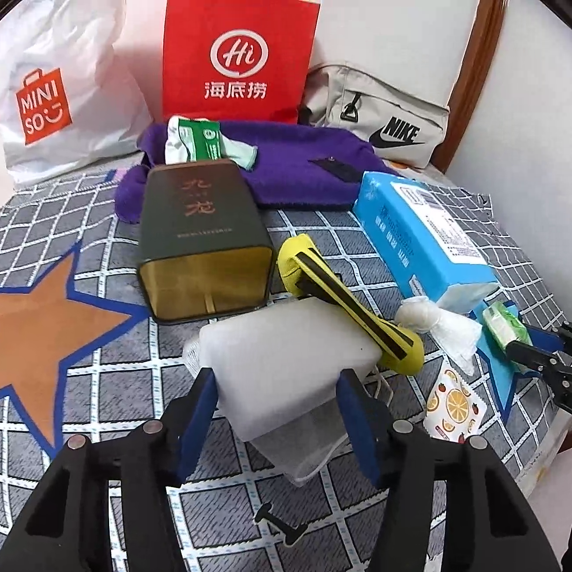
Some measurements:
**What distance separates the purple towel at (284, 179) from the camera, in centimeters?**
24.8 centimeters

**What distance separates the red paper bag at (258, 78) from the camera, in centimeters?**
30.5 centimeters

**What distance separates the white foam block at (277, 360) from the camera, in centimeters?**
11.5 centimeters

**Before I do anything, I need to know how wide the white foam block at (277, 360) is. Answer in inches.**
2.0 inches

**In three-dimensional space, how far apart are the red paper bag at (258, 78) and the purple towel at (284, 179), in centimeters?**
23.4 centimeters

